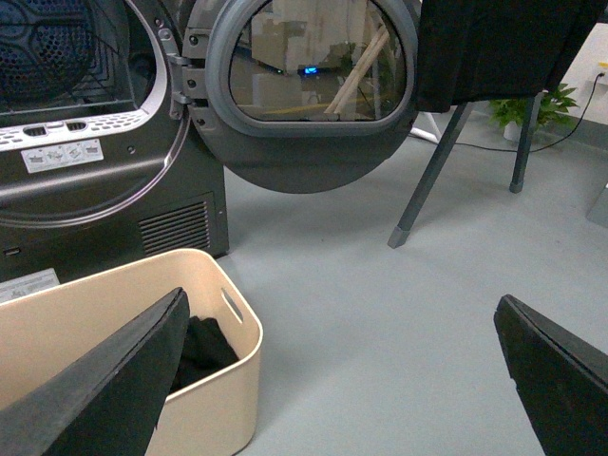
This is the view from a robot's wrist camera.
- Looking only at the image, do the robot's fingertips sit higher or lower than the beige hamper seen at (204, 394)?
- Higher
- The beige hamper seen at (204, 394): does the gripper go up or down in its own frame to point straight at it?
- Down
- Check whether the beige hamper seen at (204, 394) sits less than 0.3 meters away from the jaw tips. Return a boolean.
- False
